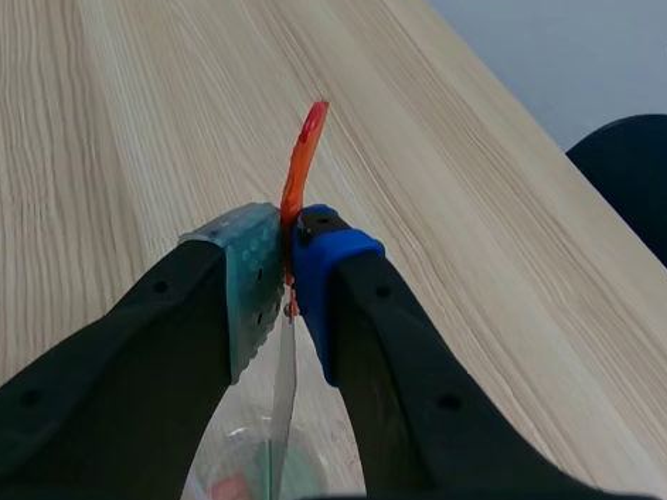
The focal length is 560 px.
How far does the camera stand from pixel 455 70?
0.56m

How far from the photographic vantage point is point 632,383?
1.197 ft

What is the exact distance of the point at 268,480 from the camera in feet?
0.84

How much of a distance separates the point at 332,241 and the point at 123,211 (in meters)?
0.25

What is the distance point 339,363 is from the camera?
104 millimetres

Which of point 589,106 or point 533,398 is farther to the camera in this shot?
point 589,106

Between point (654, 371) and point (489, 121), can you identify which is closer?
point (654, 371)

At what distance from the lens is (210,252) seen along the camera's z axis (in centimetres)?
10.0

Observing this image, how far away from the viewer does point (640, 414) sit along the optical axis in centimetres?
35.1

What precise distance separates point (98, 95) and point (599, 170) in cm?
43.4

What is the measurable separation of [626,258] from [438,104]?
0.21 m

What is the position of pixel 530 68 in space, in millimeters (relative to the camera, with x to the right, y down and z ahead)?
(273, -251, 748)

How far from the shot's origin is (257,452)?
0.858 feet

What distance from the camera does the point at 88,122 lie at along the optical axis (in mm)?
360

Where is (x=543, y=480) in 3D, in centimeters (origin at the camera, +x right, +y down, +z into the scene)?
(2.1, 2.3, 5.7)

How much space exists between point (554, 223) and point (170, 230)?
0.30 meters

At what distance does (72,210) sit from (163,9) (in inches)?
9.51

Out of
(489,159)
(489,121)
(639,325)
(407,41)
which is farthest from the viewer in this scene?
(407,41)

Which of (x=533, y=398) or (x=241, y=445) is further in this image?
(x=533, y=398)

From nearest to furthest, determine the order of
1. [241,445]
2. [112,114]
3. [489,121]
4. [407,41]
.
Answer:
1. [241,445]
2. [112,114]
3. [489,121]
4. [407,41]

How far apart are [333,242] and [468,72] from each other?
1.678ft

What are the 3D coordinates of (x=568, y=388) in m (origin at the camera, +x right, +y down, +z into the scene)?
(0.145, 0.086, 0.345)

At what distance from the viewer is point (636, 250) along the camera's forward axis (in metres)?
0.46
